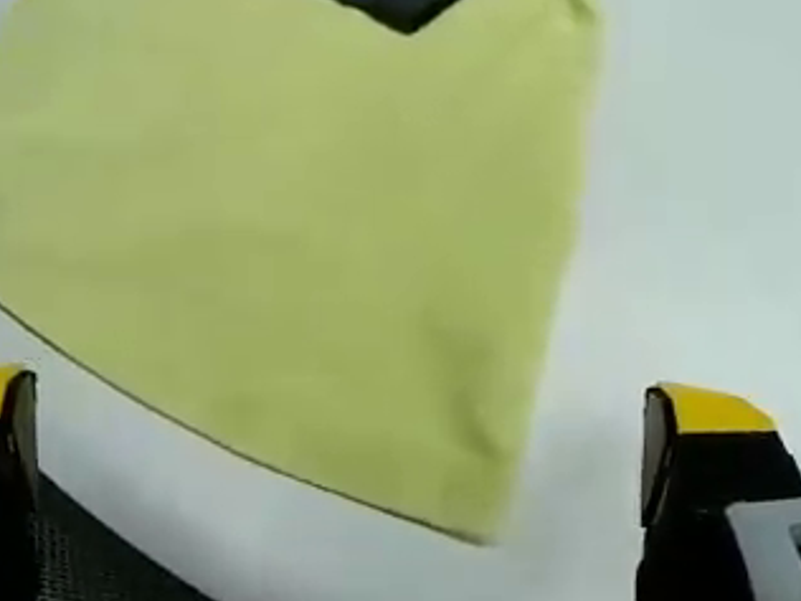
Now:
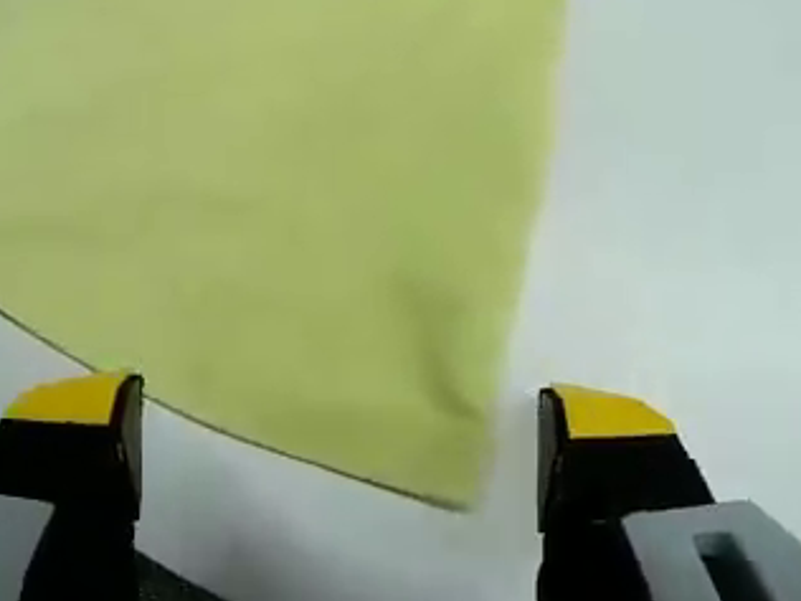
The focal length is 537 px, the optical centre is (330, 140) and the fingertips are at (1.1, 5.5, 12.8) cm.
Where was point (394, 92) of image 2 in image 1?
[432, 146]
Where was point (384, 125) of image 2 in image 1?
[422, 177]
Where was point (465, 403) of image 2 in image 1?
[493, 442]
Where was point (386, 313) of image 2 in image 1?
[416, 353]
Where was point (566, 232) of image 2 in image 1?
[595, 280]
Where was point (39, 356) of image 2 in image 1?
[78, 381]
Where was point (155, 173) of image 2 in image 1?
[198, 212]
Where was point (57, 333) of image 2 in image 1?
[96, 361]
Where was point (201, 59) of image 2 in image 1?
[246, 105]
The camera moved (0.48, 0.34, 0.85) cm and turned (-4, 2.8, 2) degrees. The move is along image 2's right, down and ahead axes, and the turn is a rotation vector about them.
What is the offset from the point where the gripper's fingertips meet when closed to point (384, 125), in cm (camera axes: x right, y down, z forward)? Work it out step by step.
In image 1: (422, 177)
Lens distortion: too large to triangulate
Depth by eye ~ 17.0 cm
Right of the camera = (x - centre x) * depth / focal length = (384 - 330) * 17.0 / 537 = 1.7 cm
Down from the camera = (y - centre y) * depth / focal length = (125 - 140) * 17.0 / 537 = -0.5 cm
From the fingertips = (right, down, depth) - fingertips = (1.7, -0.5, 17.0) - (1.1, 5.5, 12.8) = (0.6, -6.0, 4.2) cm
If I closed now, would that point be between the fingertips? no
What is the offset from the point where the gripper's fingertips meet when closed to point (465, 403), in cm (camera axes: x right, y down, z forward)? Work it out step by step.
In image 1: (493, 442)
Lens distortion: too large to triangulate
Depth by eye ~ 12.1 cm
Right of the camera ~ 3.4 cm
Down from the camera ~ 6.6 cm
From the fingertips = (right, down, depth) - fingertips = (3.4, 6.6, 12.1) - (1.1, 5.5, 12.8) = (2.3, 1.1, -0.7) cm
If I closed now, would that point be between the fingertips? maybe
